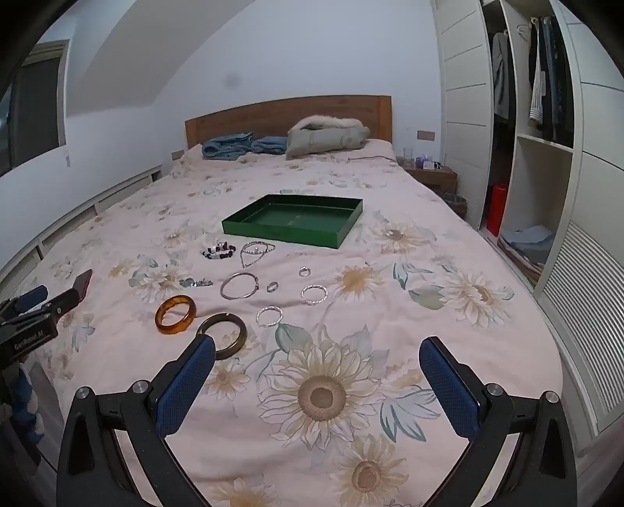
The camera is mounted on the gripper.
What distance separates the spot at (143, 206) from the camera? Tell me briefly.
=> Measured from the camera, the spot at (143, 206) is 95.4 centimetres away.
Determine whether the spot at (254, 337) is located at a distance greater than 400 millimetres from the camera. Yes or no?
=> No
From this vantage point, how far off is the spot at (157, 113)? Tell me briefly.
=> From the lens, the spot at (157, 113) is about 169.5 centimetres away.
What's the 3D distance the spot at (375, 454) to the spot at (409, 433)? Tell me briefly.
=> The Euclidean distance from the spot at (375, 454) to the spot at (409, 433) measures 3.9 centimetres.
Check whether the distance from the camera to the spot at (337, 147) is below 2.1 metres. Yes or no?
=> Yes
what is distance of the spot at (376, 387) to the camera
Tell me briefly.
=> Along the camera's viewing axis, the spot at (376, 387) is 22.9 centimetres out.
